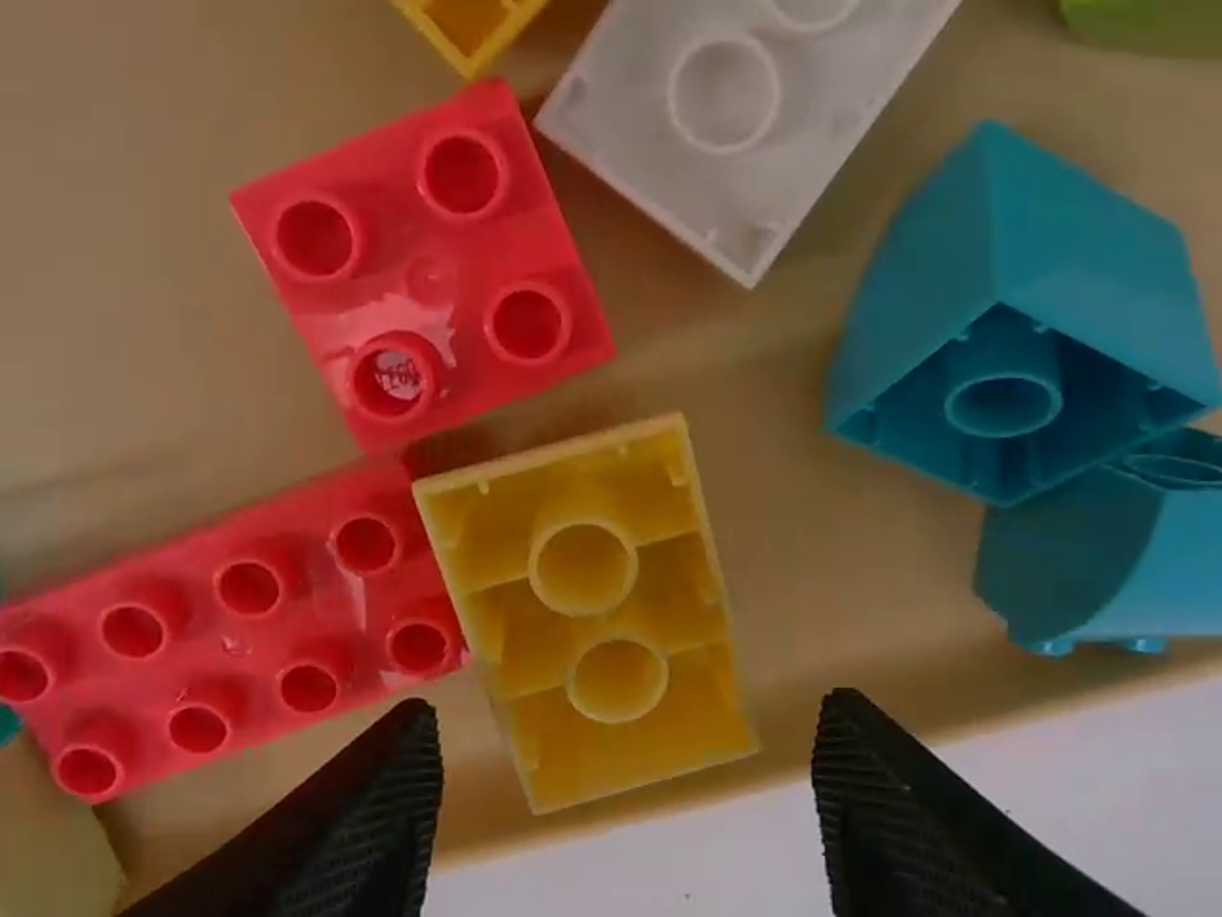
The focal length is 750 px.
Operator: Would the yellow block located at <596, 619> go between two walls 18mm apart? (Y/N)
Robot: N
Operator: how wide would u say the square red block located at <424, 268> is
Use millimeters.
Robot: 32mm
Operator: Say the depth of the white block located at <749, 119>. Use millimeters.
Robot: 87mm
